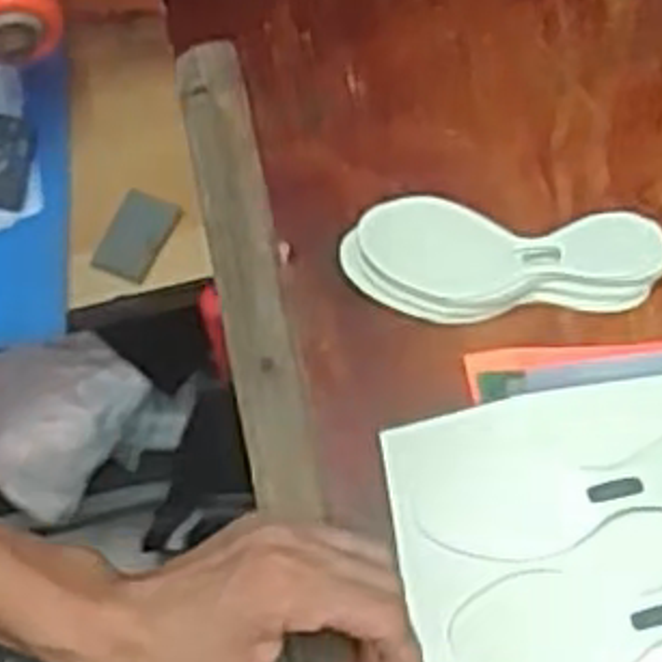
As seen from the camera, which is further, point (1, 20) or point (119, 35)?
point (119, 35)

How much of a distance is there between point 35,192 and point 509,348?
16.27 inches

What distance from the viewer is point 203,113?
2.159ft

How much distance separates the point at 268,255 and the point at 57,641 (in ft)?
0.695

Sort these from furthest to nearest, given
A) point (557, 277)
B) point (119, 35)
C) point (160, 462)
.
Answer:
1. point (160, 462)
2. point (119, 35)
3. point (557, 277)

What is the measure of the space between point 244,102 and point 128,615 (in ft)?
0.910

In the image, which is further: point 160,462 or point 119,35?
point 160,462

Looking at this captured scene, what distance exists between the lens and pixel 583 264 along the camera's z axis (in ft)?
2.011

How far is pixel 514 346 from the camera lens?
24.29 inches

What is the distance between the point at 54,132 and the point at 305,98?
11.13 inches

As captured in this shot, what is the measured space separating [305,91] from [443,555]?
26.5 cm

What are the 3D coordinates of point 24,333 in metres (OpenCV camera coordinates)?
(-0.207, 0.001, 0.869)

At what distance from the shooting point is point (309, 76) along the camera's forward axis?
68.4 cm

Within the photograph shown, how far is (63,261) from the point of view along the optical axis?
88.8 cm

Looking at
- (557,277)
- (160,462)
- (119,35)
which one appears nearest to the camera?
(557,277)

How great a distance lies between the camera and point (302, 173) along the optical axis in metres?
0.661

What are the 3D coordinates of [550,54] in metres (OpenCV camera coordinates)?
(0.109, -0.137, 0.679)

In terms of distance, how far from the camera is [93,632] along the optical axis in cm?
49.5

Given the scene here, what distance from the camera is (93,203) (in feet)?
2.981

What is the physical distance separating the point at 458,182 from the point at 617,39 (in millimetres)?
109

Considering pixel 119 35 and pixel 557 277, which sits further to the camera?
pixel 119 35

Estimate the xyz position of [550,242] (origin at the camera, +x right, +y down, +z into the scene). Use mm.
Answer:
(100, -40, 616)

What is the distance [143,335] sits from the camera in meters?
1.122
